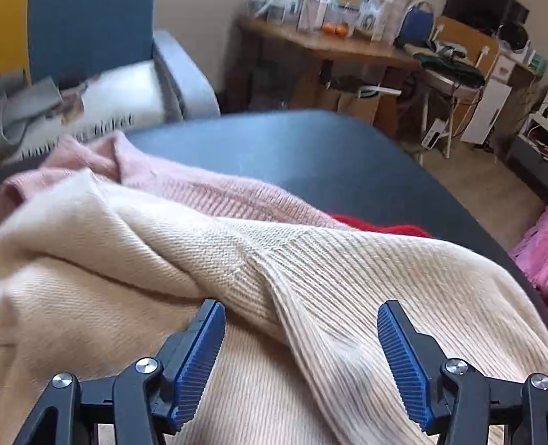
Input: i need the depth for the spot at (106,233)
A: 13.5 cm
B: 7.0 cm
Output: A
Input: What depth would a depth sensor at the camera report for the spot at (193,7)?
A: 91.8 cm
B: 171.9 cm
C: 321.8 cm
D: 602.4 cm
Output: A
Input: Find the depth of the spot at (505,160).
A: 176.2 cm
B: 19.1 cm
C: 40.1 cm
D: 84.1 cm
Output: A
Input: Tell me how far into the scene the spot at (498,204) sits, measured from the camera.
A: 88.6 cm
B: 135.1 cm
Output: B
